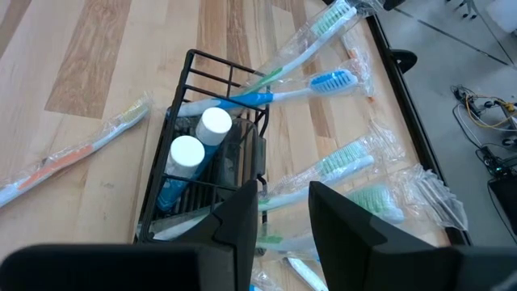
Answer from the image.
What's the distance between the gripper's fingertips and the toothbrush seen at (327, 84)? Reply in plain English.
The toothbrush seen at (327, 84) sits 9.9 cm from the gripper's fingertips.
To line the hand up with the white bottle cap seen at (214, 125), how far left or right, and how far up or down? Reply in plain English.
Aligning the claw with the white bottle cap seen at (214, 125) in the gripper's frame takes 4.2 cm to the left and 0.4 cm up.
What distance is the white bottle cap seen at (214, 125) from the camera at? Reply in plain English.
The depth of the white bottle cap seen at (214, 125) is 18.7 cm.
